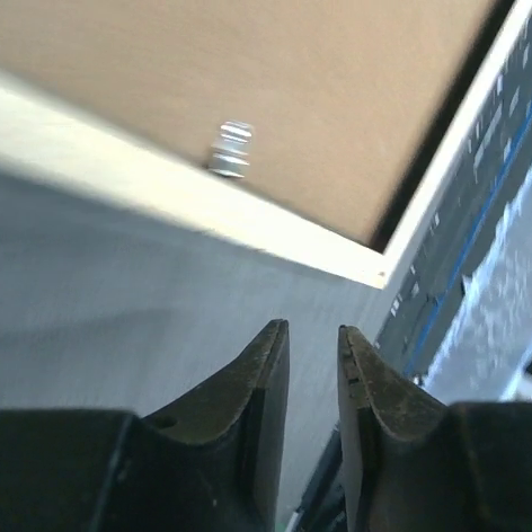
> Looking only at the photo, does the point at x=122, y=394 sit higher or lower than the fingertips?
Lower.
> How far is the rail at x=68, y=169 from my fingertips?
80 millimetres.
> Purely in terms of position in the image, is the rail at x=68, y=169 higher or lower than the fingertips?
Higher.
